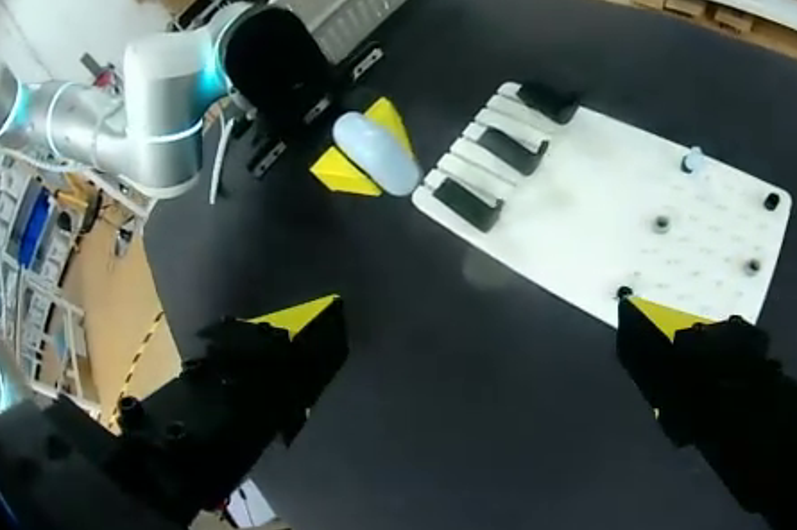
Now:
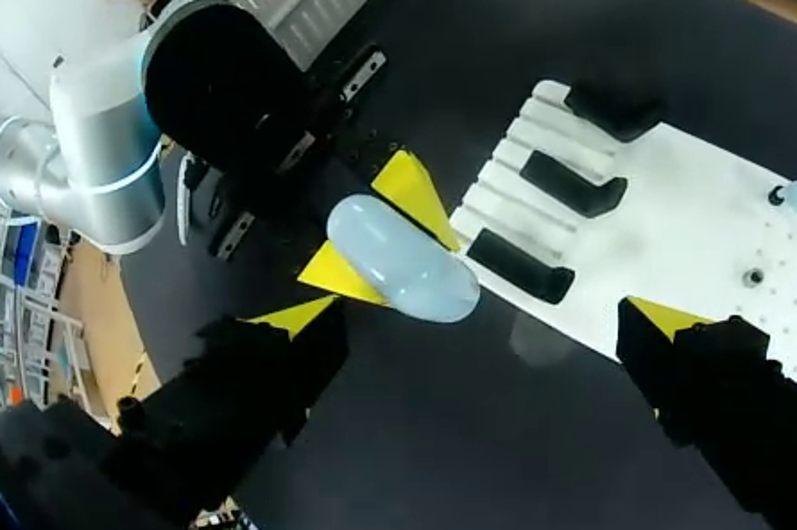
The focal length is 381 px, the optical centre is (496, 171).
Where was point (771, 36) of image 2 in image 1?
[706, 47]
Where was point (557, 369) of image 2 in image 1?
[495, 292]
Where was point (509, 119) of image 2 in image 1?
[477, 109]
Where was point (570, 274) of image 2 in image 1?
[500, 203]
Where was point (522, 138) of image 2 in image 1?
[484, 122]
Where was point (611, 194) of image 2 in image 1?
[540, 156]
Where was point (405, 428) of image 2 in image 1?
[371, 340]
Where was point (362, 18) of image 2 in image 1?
[376, 36]
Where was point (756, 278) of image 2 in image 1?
[663, 226]
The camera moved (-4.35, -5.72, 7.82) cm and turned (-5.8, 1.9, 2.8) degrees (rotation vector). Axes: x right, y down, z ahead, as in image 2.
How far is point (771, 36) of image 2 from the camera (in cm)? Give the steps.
Same point in image 1: (706, 47)
Lens distortion: too large to triangulate
Estimated depth ≈ 26.7 cm
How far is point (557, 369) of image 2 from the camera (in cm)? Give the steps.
Same point in image 1: (495, 292)
Lens distortion: too large to triangulate
Estimated depth ≈ 20.5 cm
